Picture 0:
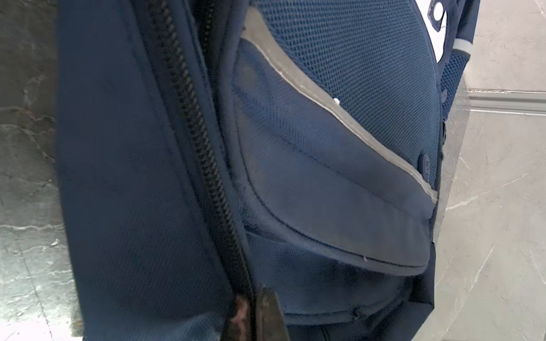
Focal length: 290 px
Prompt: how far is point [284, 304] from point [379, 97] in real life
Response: Measured point to point, point [379, 97] and point [284, 304] are 116 millimetres apart.

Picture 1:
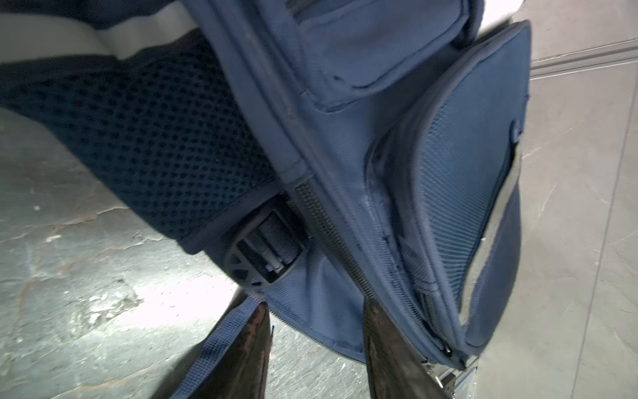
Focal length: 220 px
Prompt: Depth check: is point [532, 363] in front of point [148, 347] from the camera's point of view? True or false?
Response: False.

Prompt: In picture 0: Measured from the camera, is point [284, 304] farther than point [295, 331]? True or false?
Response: False.

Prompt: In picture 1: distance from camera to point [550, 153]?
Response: The distance between the camera and point [550, 153] comes out to 588 millimetres.

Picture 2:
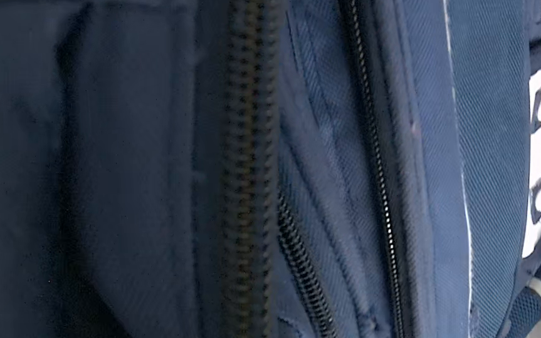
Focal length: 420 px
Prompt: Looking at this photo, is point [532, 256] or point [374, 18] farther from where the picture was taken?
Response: In this photo, of point [532, 256] and point [374, 18], the more distant one is point [532, 256].

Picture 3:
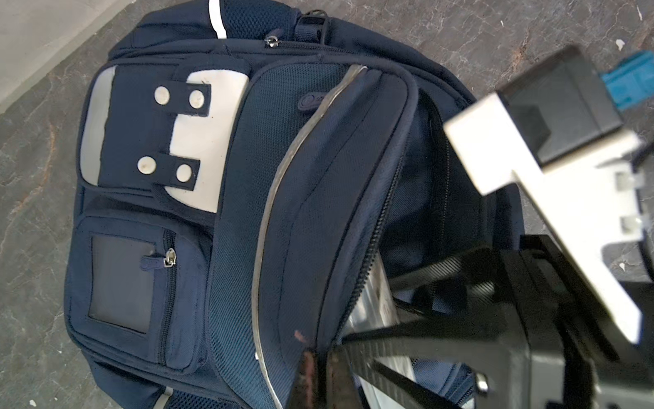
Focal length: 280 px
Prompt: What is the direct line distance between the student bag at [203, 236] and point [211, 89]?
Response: distance from the student bag at [203, 236] to point [211, 89] is roughly 116 millimetres

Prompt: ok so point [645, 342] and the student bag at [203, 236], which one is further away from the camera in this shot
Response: Of point [645, 342] and the student bag at [203, 236], the more remote from the camera is the student bag at [203, 236].

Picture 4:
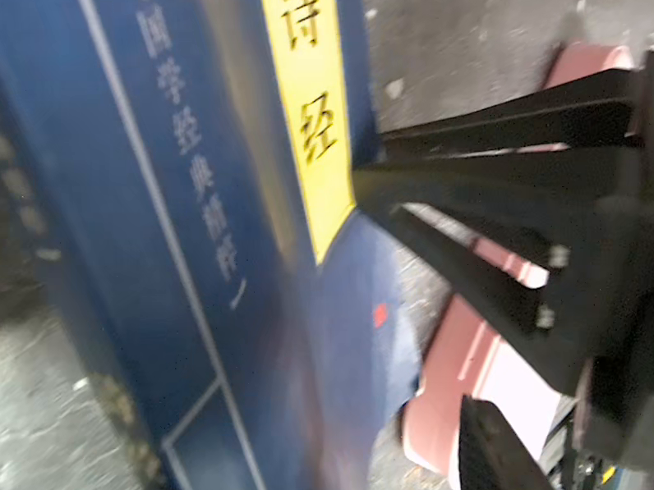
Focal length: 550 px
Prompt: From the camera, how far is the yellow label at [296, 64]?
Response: Looking through the camera, the yellow label at [296, 64] is about 134 millimetres away.

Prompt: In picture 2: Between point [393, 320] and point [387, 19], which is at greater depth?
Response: Of the pair point [393, 320] and point [387, 19], the one farther out is point [393, 320].

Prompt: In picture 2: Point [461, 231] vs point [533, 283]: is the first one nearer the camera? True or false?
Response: True.

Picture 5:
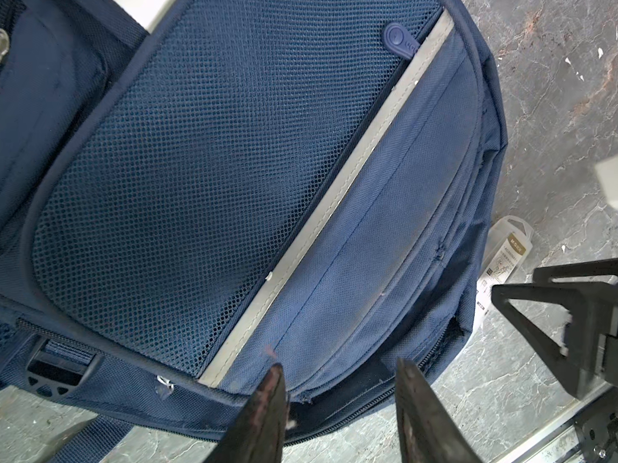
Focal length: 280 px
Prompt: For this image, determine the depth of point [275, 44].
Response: The distance between the lens and point [275, 44] is 144 millimetres.

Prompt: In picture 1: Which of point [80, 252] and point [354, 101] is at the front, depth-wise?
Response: Measured from the camera, the closer of point [80, 252] and point [354, 101] is point [354, 101].

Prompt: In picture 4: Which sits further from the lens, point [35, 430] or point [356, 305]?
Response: Comparing how far point [356, 305] and point [35, 430] are from the camera, the farther is point [356, 305].

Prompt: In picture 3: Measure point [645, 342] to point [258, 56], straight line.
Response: Straight-line distance, point [645, 342] to point [258, 56]: 265 millimetres.

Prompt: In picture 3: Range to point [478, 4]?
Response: The depth of point [478, 4] is 301 millimetres.

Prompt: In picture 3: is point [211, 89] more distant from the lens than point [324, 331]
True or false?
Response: True.

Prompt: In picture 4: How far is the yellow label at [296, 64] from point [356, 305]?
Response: The straight-line distance between the yellow label at [296, 64] and point [356, 305] is 78 millimetres.

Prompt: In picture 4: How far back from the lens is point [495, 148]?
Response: Along the camera's viewing axis, point [495, 148] is 161 millimetres out.

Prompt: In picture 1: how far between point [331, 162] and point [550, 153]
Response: The straight-line distance between point [331, 162] and point [550, 153] is 789 millimetres.

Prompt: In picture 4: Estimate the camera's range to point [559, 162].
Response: Relative to the camera, point [559, 162] sits at a depth of 132 millimetres.

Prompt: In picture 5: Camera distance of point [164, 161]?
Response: The estimated depth of point [164, 161] from the camera is 143 millimetres.

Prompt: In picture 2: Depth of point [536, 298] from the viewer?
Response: The camera sees point [536, 298] at a depth of 284 millimetres.

